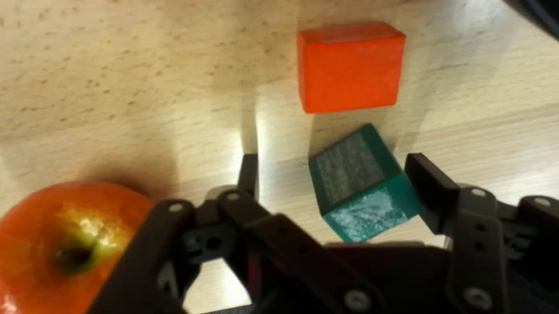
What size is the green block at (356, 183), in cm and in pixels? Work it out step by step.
Actual size ≈ 4.6 cm
Endpoints: (333, 144), (385, 230)
Size in the image = sqrt((385 - 333)^2 + (230 - 144)^2) = 100 px
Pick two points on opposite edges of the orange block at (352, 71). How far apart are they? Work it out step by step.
Actual size ≈ 3.2 cm
Endpoints: (349, 26), (356, 109)
Size in the image = sqrt((356 - 349)^2 + (109 - 26)^2) = 83 px
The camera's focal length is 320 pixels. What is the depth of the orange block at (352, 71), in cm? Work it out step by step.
Depth = focal length * actual size / size in the image = 320 * 3.2 / 83 = 12.3 cm
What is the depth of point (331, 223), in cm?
13.1
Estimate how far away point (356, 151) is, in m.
0.143
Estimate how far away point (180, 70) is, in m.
0.132
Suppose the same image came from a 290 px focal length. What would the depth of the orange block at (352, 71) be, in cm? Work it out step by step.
Depth = focal length * actual size / size in the image = 290 * 3.2 / 83 = 11.2 cm
